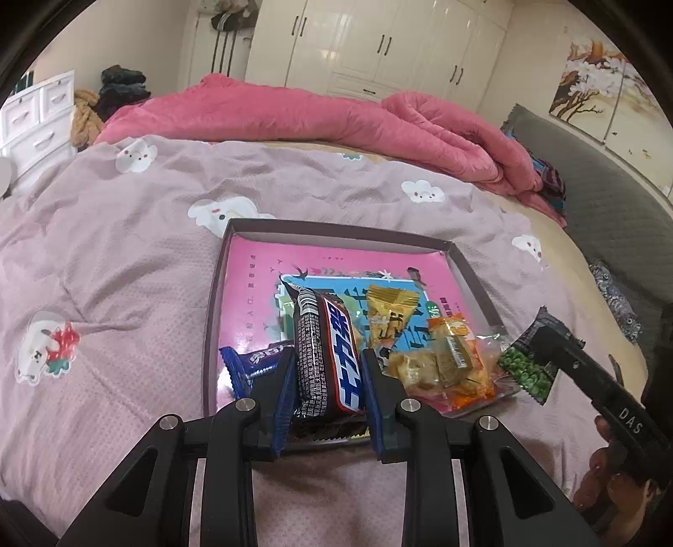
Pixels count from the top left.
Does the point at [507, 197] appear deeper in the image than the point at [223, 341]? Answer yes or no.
Yes.
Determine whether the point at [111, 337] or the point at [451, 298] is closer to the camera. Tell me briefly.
The point at [111, 337], I think.
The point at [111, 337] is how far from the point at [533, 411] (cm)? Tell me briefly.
About 44 centimetres, straight-line.
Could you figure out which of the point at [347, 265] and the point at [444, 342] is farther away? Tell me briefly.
The point at [347, 265], by depth.
